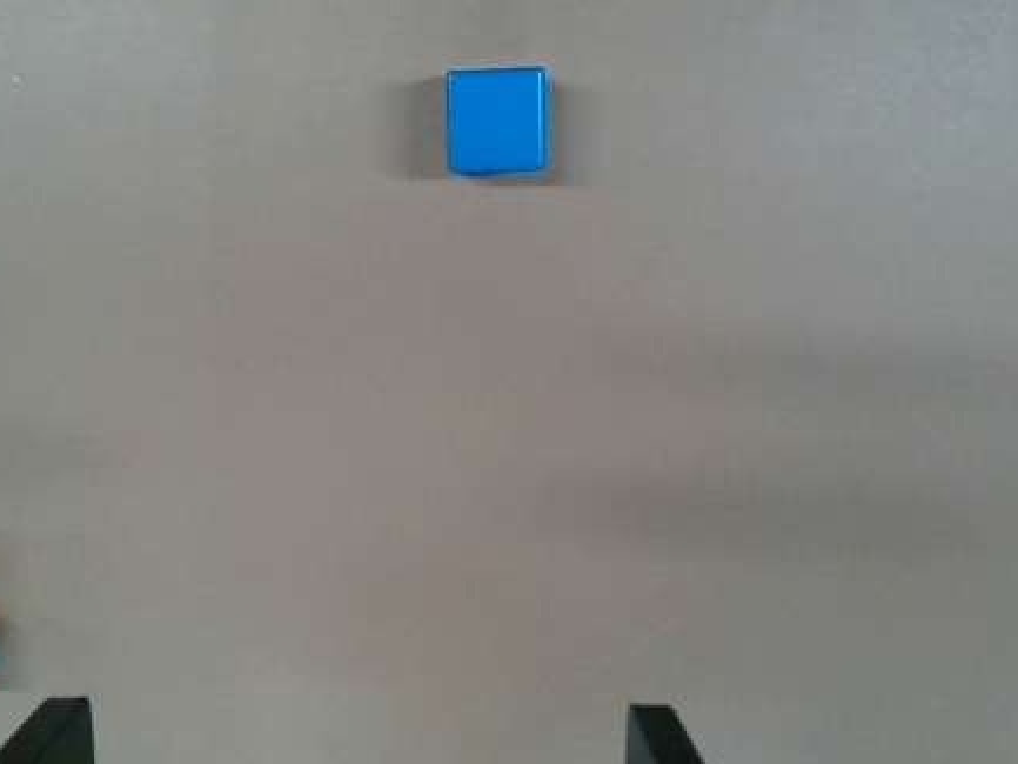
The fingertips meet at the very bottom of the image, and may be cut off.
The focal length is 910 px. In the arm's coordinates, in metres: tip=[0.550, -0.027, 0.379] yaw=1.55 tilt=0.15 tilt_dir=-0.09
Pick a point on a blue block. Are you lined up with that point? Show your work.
Blue block: at (494, 104)
Spot straight below the gripper: (410, 327)
Gap right in the image ≈ 0.043 m
Gap up in the image ≈ 0.122 m
Image right, in the arm's axes = (cos(yaw), sin(yaw)) = (cos(1.55), sin(1.55)) = (0.021, 1.000)
Image up, in the arm's axes = (-sin(yaw), cos(yaw)) = (-1.000, 0.021)
Move = gap right * image right + gap up * image up = 0.043 * (0.021, 1.000) + 0.122 * (-1.000, 0.021) = (-0.121, 0.046) m
Goal = tip + move = (0.550, -0.027) + (-0.121, 0.046) = (0.429, 0.019) m
Distance to move = sqrt((-0.121)^2 + 0.046^2) = 0.129 m
Lined up (within 0.02 m)? 0.129 >= 0.02, so no
